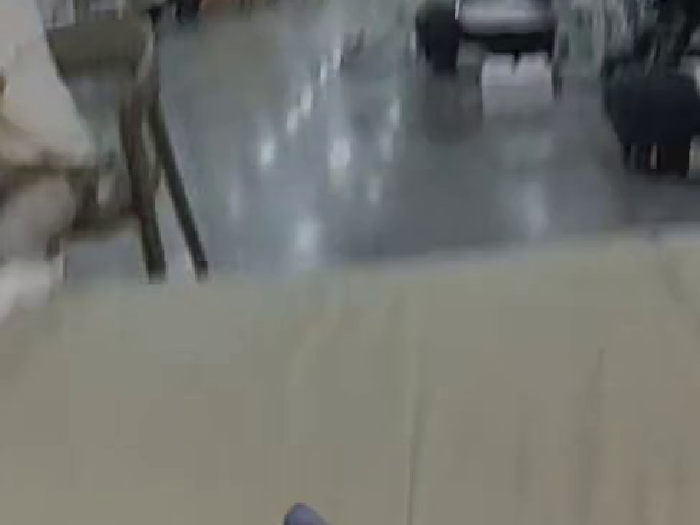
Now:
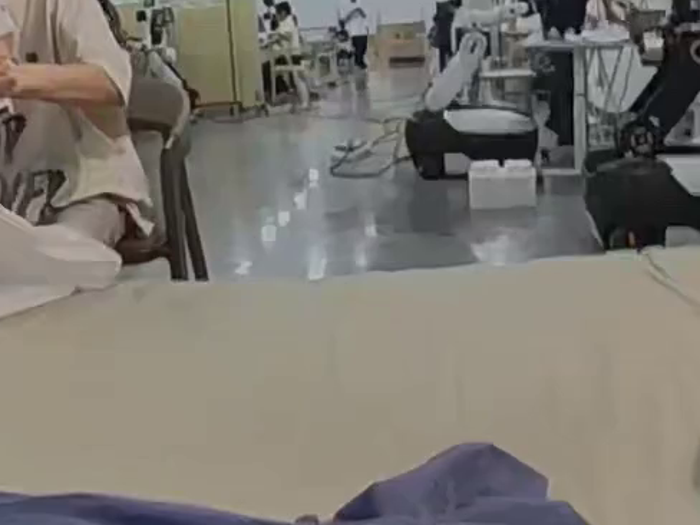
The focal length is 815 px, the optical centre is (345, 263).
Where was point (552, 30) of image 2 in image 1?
out of view
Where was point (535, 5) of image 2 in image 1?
out of view
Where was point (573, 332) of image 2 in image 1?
[559, 376]
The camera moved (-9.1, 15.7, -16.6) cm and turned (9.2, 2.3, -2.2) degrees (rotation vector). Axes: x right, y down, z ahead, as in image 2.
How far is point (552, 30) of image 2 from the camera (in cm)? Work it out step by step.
Same point in image 1: out of view, so can't triangulate
Depth ≈ 409.0 cm
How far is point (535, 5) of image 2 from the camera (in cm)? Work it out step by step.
Same point in image 1: out of view, so can't triangulate
Depth ≈ 405.4 cm
